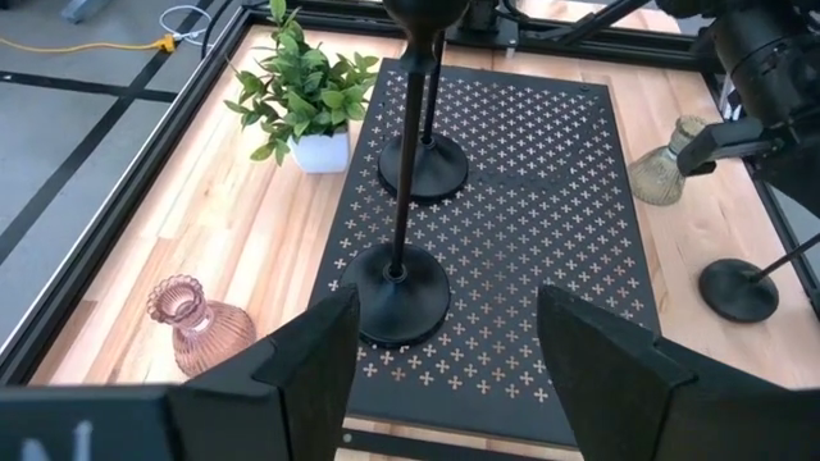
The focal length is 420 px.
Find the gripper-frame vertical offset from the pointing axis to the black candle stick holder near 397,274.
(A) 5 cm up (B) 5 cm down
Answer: (B) 5 cm down
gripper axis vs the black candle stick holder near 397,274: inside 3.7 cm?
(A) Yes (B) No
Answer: (B) No
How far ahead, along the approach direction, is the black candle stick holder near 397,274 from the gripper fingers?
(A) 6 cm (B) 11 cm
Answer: (B) 11 cm
